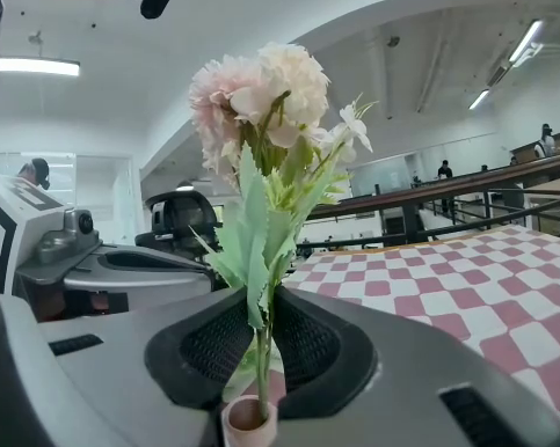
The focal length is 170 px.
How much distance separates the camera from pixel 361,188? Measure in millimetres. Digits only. 7355
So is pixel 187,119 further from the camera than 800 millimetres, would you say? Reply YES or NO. YES
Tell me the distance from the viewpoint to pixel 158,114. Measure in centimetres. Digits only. 231.5
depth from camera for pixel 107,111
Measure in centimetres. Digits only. 208.4
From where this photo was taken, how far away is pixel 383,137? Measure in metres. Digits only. 5.647
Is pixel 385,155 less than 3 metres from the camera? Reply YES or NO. NO
